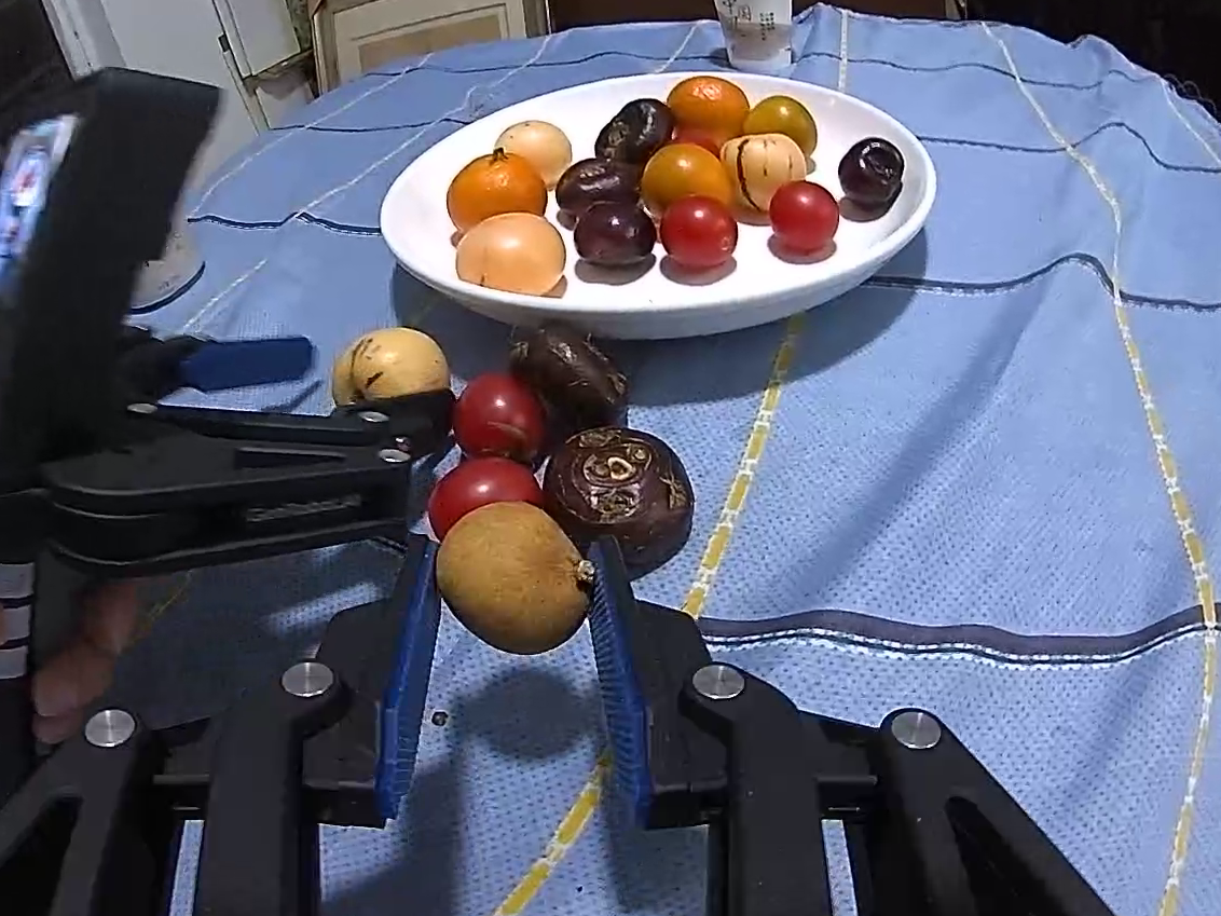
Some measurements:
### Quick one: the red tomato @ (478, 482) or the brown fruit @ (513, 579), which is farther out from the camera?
The red tomato, I'd say.

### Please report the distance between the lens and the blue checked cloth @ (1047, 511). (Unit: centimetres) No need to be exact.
I'd estimate 14 cm.

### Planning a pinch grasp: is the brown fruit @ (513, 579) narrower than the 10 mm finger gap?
no

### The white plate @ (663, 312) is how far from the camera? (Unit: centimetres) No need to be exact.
19 cm or so.

